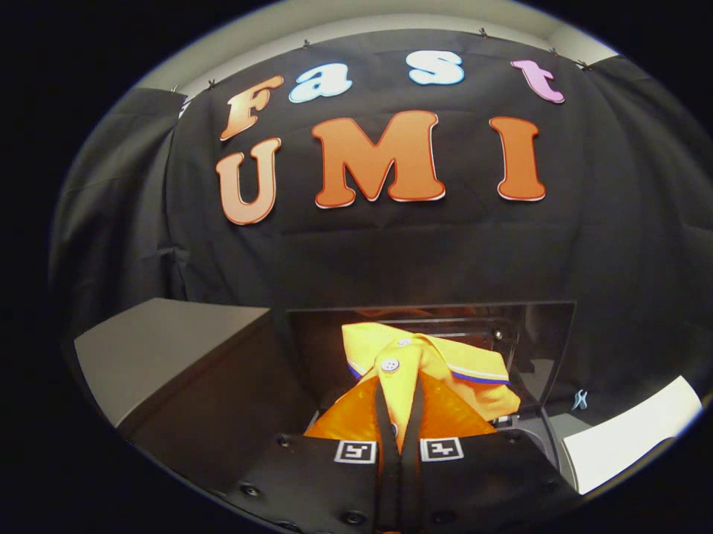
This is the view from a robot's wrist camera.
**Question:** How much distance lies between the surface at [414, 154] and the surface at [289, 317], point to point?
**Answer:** Approximately 56.7 centimetres

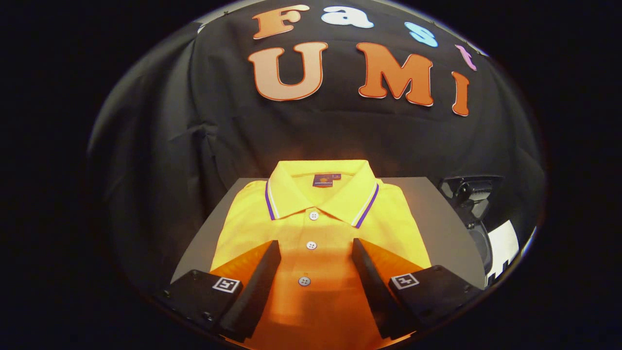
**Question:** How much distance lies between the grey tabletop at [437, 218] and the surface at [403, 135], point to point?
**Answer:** Approximately 54.4 centimetres

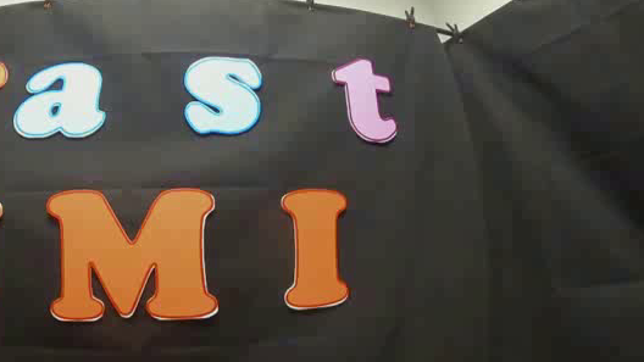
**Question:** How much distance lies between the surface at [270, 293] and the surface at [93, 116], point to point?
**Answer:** Approximately 64.2 centimetres

